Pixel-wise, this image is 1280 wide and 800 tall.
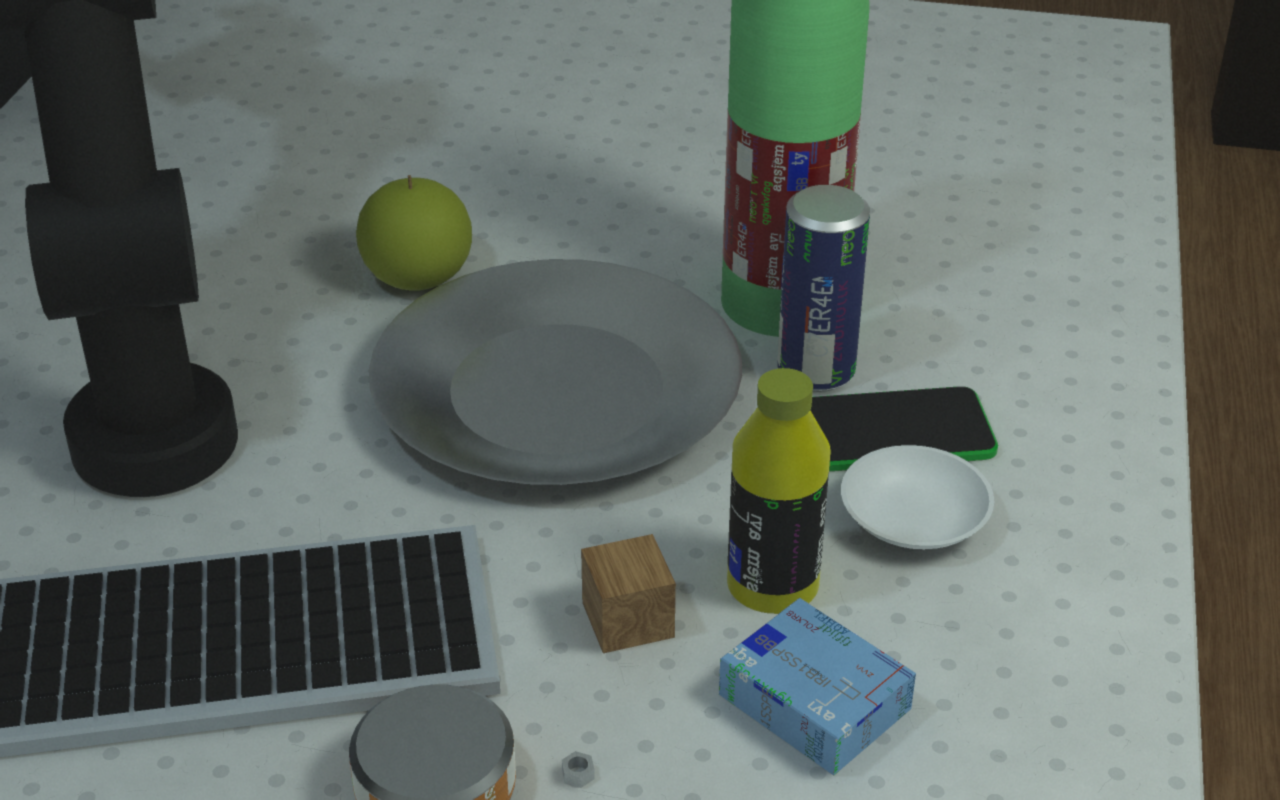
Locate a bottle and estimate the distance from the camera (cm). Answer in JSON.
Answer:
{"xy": [778, 497], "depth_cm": 103.3}

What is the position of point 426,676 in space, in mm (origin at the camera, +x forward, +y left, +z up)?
(1030, 117, -152)

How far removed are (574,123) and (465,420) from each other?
398mm

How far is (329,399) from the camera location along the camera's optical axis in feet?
4.090

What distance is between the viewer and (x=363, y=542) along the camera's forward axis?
3.646 ft

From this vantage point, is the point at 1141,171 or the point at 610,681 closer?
the point at 610,681

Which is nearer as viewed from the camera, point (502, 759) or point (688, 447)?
point (502, 759)

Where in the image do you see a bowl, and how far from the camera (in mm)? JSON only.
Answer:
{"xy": [917, 496], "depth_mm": 1164}

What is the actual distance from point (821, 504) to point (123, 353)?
42.6 cm

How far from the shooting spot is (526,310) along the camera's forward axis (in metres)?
1.312

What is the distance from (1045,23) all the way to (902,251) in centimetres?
40.4

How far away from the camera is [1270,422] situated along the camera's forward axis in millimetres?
2666

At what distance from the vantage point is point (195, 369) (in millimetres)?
1214

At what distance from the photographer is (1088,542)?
1.137 metres

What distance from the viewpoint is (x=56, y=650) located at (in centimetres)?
104.1

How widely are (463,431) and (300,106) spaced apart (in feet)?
1.529

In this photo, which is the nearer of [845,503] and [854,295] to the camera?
[845,503]

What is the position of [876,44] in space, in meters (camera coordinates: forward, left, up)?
(1.644, -0.207, 0.312)

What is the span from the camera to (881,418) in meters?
1.218
